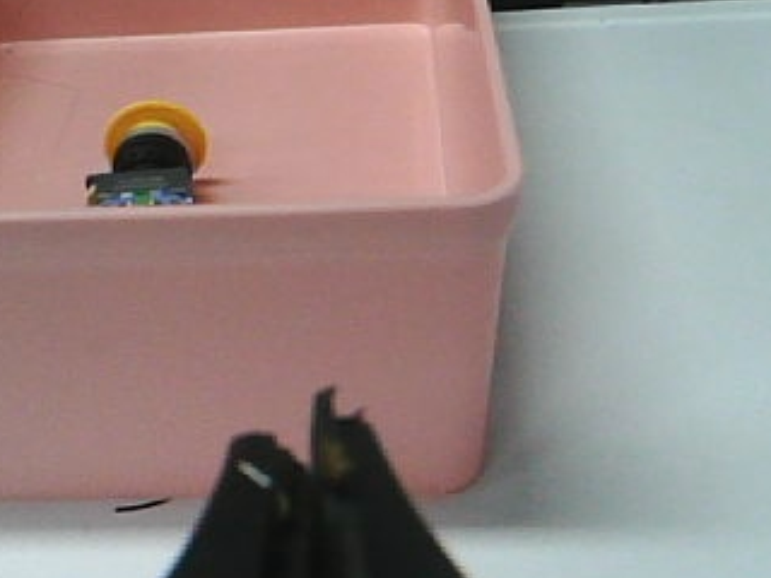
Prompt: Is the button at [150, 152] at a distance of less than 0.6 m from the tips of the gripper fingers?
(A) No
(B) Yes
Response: B

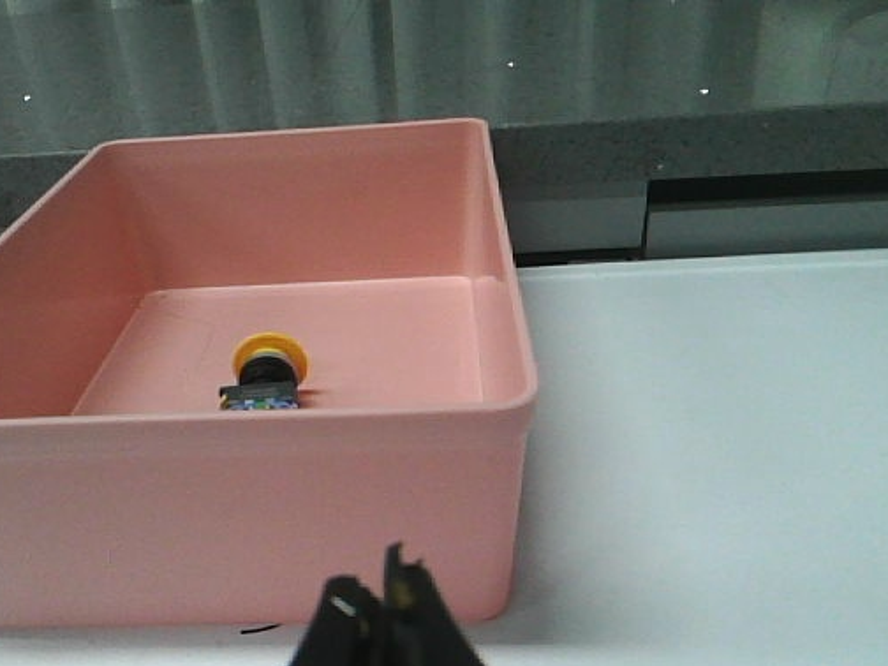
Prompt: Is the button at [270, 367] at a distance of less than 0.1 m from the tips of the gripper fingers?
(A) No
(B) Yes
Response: A

